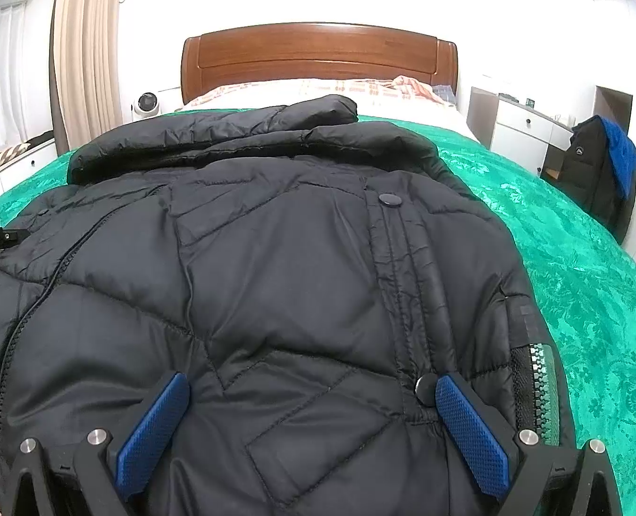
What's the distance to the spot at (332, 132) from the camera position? Depth: 0.8 ft.
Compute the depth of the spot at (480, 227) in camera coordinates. 0.5 ft.
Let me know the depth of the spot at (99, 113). The depth is 5.3 ft.
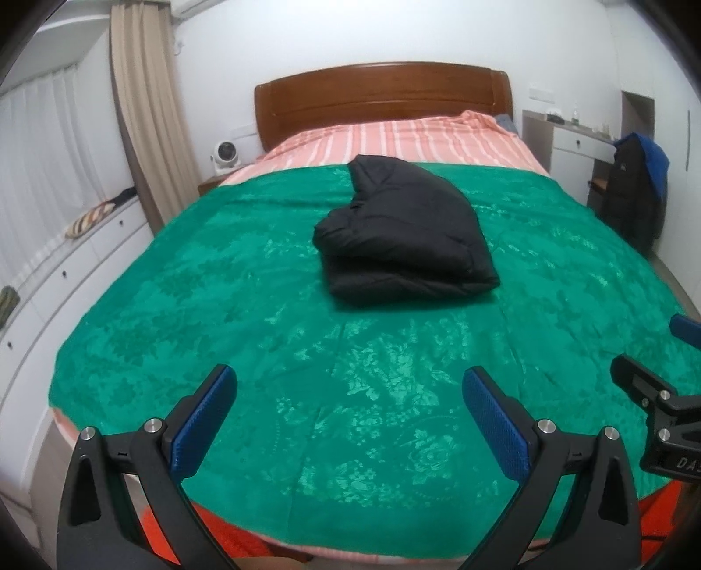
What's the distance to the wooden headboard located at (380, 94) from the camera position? Depth: 4.7 ft.
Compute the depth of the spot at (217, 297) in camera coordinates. 1.5 ft.
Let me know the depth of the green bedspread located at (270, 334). The depth is 1.3 ft.
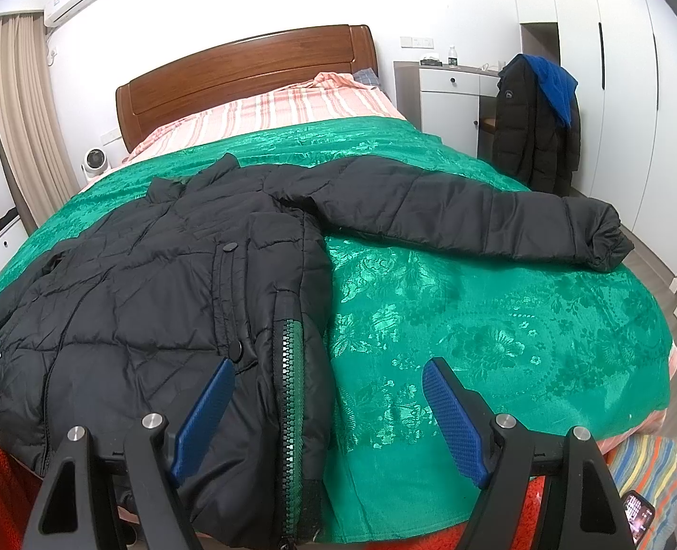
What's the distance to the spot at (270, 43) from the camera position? Depth: 4.6 ft.
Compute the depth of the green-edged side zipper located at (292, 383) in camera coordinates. 0.5 ft.
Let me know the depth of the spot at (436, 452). The depth is 0.5 ft.
